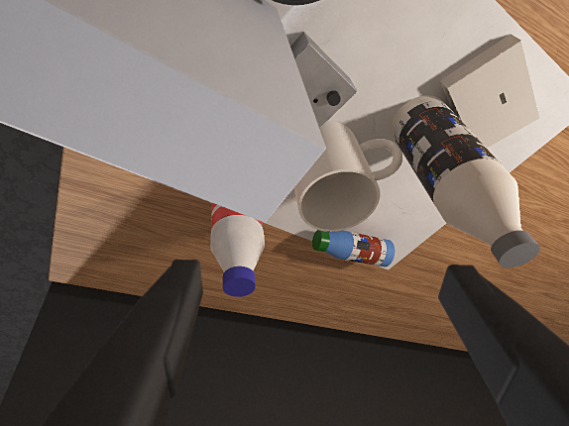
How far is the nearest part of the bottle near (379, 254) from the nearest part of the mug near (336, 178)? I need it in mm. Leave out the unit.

77

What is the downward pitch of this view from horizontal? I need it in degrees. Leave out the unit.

46

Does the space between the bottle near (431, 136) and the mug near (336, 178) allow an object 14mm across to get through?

no

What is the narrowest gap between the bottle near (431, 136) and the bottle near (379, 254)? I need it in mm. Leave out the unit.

144

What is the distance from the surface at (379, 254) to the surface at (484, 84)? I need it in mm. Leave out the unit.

253

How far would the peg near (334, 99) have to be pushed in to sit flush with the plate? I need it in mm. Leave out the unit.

7

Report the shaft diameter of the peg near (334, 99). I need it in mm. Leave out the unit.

13

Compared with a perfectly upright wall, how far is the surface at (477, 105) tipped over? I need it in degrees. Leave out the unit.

90

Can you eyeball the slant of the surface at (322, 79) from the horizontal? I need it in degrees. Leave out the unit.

0

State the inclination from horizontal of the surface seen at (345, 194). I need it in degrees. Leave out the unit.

90

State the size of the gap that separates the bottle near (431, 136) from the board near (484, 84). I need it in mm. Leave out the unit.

4

